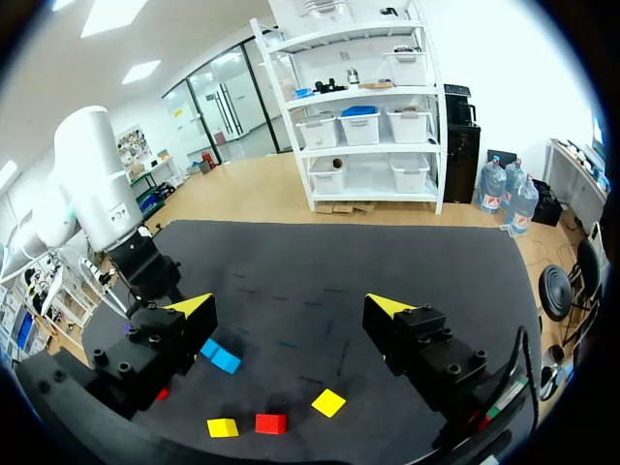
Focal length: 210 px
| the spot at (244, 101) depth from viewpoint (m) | 3.13 |
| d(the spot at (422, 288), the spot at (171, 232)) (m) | 0.84 |
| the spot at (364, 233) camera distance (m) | 0.43 |
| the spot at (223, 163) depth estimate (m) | 4.20 |
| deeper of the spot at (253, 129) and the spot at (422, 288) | spot at (253, 129) |
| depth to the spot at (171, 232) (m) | 0.71 |
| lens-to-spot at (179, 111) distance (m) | 3.63 |
